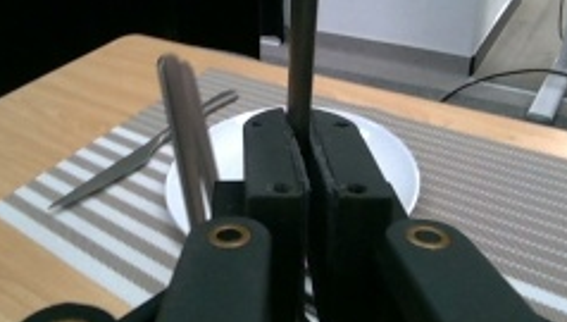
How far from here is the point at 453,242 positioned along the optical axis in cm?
7.3

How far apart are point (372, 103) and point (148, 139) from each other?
230 millimetres

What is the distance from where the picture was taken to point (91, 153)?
1.617 feet

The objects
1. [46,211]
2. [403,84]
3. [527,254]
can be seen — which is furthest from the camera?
[403,84]

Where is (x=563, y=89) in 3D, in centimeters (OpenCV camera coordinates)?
(90.4, -23.5, 171.5)

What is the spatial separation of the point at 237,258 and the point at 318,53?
82.82 inches

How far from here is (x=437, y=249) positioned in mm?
71

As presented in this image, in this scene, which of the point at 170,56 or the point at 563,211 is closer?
the point at 170,56

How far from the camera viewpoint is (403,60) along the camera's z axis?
1.977 metres

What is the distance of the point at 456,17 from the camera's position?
180.0cm

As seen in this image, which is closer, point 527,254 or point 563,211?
point 527,254

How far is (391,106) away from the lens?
1.743 feet

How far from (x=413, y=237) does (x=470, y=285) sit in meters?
0.011

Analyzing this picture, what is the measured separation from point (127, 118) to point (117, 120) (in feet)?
0.034

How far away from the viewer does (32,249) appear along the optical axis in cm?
39.0

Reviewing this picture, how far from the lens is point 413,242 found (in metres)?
0.072

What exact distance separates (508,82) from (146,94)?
159.9cm

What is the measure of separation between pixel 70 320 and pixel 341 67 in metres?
2.030

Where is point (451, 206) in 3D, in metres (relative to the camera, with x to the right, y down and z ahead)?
(0.127, 0.034, 0.406)

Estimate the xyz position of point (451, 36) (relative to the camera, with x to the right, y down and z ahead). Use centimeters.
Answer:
(59.4, -44.2, 184.7)

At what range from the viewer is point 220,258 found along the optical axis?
0.067 metres

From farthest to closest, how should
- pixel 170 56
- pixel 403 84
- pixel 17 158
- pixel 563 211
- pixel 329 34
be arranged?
pixel 329 34
pixel 403 84
pixel 17 158
pixel 563 211
pixel 170 56

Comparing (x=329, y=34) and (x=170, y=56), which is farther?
(x=329, y=34)
